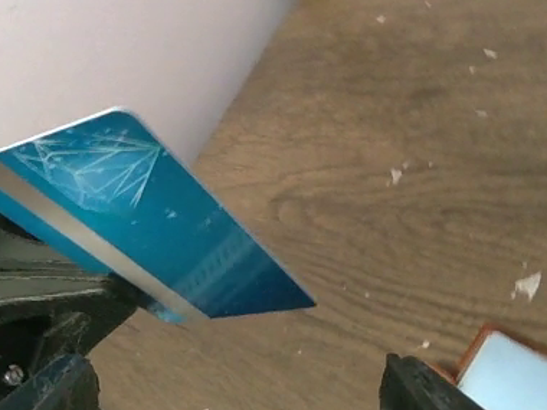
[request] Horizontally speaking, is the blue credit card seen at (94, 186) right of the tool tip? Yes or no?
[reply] no
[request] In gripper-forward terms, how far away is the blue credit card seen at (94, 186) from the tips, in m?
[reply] 0.04 m
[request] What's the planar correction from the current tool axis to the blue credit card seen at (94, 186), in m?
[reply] left by 0.03 m and up by 0.02 m
